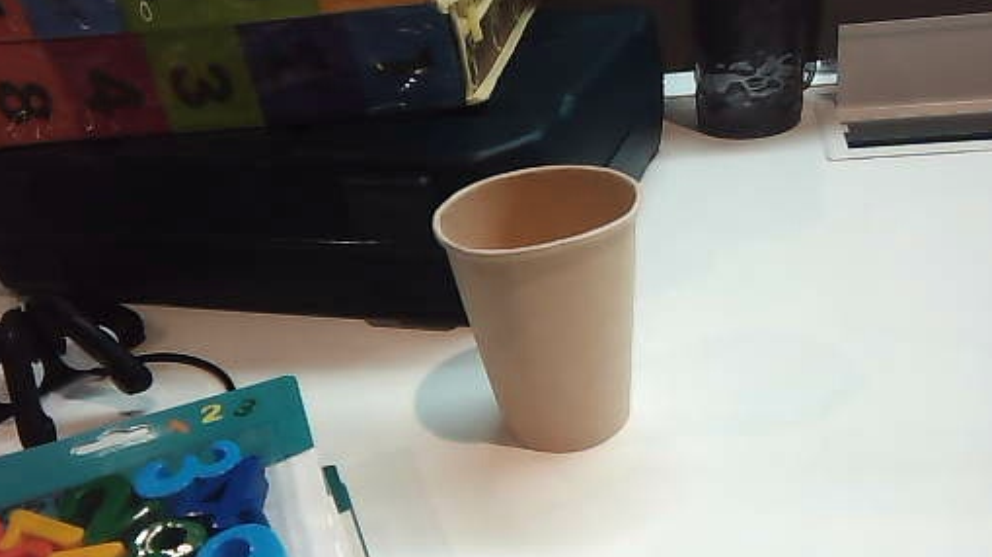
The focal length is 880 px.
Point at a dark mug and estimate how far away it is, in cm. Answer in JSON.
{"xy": [757, 8], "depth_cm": 57.1}
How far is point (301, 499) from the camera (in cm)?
27.4
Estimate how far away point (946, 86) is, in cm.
62.1
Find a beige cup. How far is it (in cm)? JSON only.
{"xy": [575, 306], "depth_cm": 30.7}
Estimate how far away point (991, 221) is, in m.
0.47
